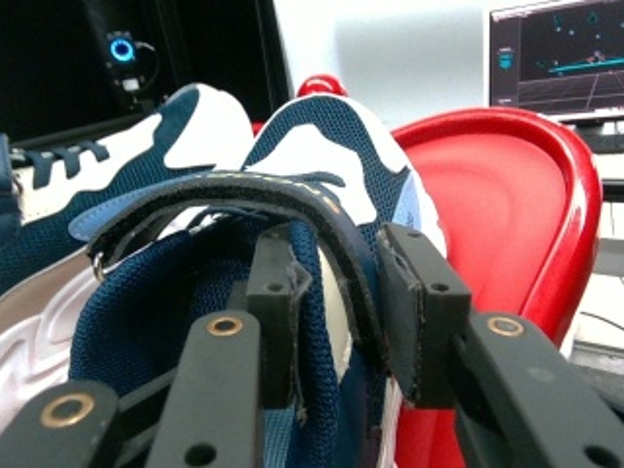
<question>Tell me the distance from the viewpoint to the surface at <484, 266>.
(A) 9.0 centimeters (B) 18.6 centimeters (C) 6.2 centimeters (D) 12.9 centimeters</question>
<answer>B</answer>
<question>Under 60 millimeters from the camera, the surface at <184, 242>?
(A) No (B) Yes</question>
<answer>A</answer>
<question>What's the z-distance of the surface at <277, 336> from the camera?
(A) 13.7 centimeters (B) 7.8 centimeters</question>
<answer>B</answer>
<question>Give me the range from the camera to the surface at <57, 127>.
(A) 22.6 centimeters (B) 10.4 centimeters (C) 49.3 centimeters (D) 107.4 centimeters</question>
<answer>D</answer>
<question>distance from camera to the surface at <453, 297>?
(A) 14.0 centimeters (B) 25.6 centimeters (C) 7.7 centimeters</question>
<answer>C</answer>
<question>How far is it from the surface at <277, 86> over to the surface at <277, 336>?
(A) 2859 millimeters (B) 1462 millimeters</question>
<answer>B</answer>
